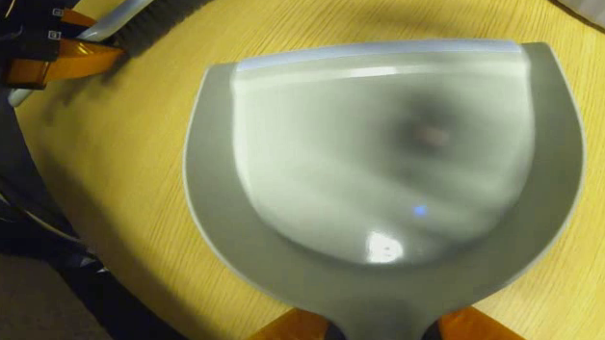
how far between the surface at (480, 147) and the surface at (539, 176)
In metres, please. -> approximately 0.037 metres
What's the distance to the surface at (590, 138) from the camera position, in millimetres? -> approximately 129 millimetres
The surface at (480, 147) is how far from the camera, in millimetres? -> approximately 142 millimetres
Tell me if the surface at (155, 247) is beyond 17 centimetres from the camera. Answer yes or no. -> yes
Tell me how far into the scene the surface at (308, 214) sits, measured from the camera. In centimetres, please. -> approximately 16.5 centimetres
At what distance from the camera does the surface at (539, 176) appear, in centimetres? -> approximately 12.1 centimetres
